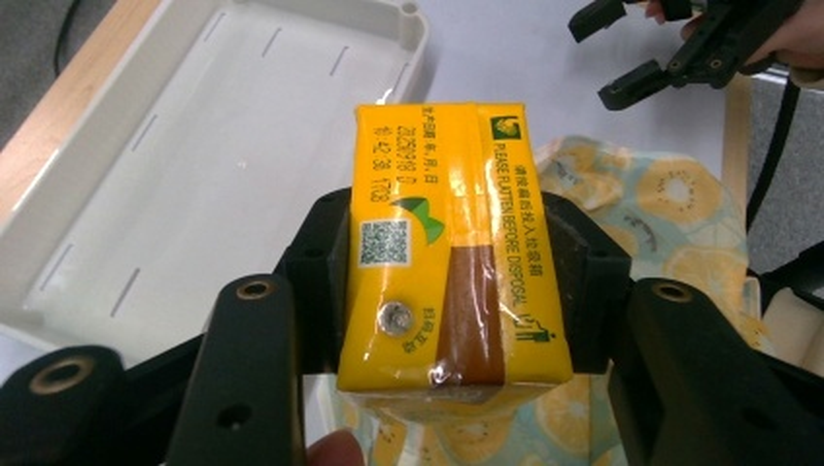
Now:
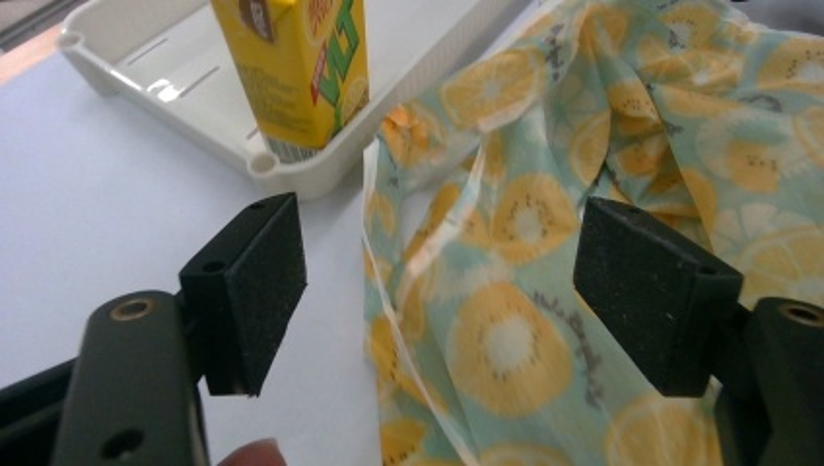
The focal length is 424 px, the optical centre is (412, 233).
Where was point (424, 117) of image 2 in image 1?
hidden
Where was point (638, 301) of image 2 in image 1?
on the gripper
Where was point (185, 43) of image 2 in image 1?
[93, 246]
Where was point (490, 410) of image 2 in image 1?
out of view
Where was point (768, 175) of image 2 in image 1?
hidden
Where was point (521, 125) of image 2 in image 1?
hidden
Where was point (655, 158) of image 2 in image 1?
hidden
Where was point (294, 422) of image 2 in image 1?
out of view
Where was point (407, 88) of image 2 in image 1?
hidden
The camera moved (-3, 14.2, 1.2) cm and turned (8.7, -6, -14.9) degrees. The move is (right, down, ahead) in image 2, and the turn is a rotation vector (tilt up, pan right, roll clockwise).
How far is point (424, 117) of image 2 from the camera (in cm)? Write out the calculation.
Match in image 1: hidden, so can't triangulate
Estimated depth: about 22.1 cm
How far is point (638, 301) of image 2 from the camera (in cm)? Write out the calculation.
Match in image 1: it moves with the camera, so can't triangulate
Estimated depth: about 8.9 cm
